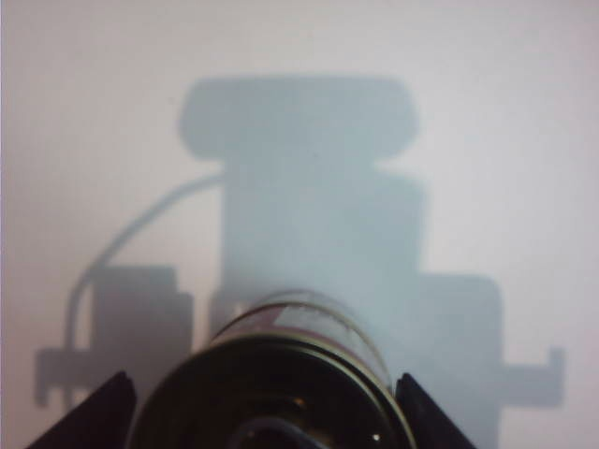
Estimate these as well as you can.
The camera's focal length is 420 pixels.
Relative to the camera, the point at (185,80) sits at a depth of 15.8 centimetres.
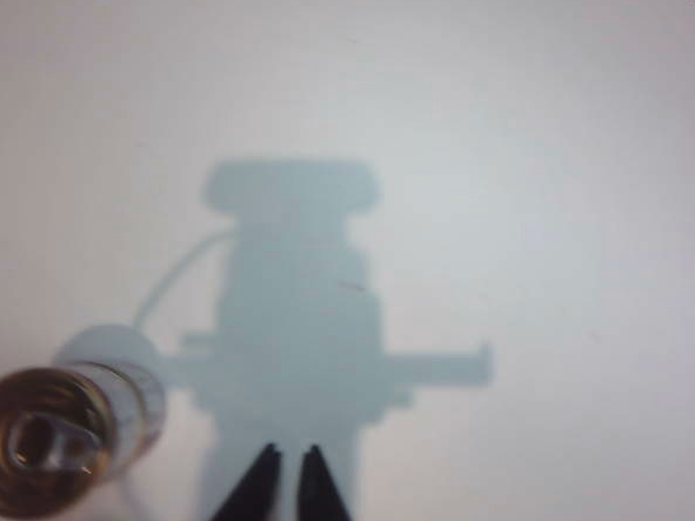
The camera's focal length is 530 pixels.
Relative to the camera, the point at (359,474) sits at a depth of 26.6 centimetres.
